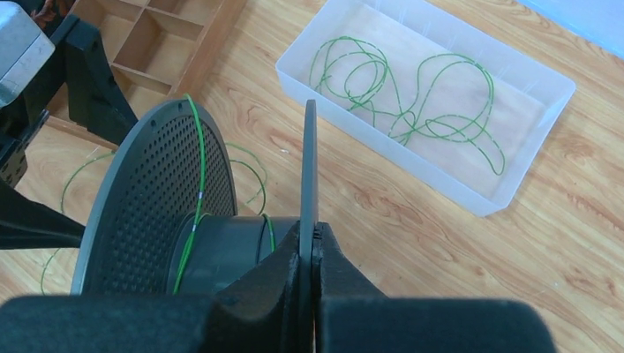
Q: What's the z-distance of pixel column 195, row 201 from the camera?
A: 0.192 metres
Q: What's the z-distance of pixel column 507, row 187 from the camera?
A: 0.399 metres
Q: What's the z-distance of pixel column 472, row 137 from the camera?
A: 0.447 metres
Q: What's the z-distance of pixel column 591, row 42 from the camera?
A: 0.472 metres
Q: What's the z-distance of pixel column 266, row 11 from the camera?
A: 0.518 metres
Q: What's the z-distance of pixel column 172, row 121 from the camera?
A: 0.167 metres
